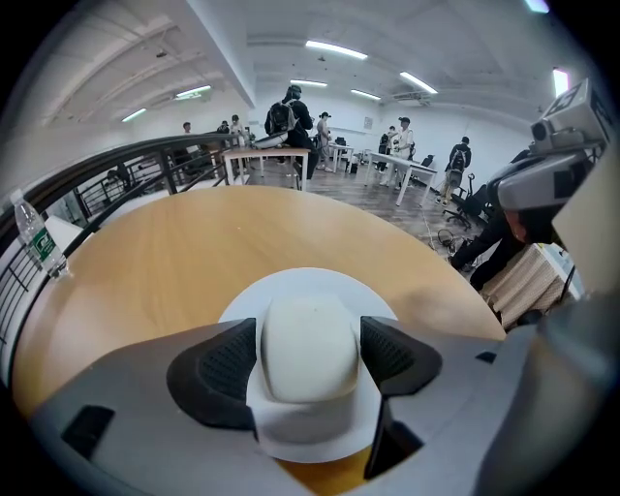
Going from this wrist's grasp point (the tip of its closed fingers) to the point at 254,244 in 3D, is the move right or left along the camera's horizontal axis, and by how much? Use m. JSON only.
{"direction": "left", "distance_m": 0.086}

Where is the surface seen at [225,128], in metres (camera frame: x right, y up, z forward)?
(-3.064, 4.256, 3.931)

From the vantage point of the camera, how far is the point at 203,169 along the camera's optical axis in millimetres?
3001

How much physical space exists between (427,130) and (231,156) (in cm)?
620.7

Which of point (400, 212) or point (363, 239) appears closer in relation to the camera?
point (363, 239)

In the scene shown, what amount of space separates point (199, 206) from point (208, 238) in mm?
148

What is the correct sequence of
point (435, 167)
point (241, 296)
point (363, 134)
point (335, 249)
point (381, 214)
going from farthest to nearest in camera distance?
point (363, 134), point (435, 167), point (381, 214), point (335, 249), point (241, 296)

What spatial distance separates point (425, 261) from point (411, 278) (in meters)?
0.059

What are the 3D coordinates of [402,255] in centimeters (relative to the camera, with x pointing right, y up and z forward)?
(13.7, -1.3, 19.9)

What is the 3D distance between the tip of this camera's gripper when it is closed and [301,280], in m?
0.043

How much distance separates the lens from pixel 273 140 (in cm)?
138.0

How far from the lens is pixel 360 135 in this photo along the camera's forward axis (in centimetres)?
511.8

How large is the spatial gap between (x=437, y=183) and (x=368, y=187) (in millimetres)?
2832

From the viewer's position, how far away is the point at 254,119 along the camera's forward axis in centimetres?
430.7

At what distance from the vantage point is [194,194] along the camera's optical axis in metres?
0.338

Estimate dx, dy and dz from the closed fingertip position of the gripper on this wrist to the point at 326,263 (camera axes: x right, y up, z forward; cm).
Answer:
(1.2, 3.3, 6.7)

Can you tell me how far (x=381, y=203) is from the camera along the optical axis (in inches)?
94.74

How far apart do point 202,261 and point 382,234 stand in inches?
10.74

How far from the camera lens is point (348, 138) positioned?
5177mm

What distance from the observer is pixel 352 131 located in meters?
4.988

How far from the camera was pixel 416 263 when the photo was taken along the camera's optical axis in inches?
7.30

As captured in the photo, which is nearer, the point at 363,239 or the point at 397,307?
the point at 397,307

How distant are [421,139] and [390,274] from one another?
6.583m

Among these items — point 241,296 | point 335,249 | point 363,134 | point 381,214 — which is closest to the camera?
point 241,296

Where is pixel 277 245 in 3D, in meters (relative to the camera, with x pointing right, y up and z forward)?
(-0.045, 0.002, 0.196)

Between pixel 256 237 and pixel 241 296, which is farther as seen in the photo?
pixel 256 237
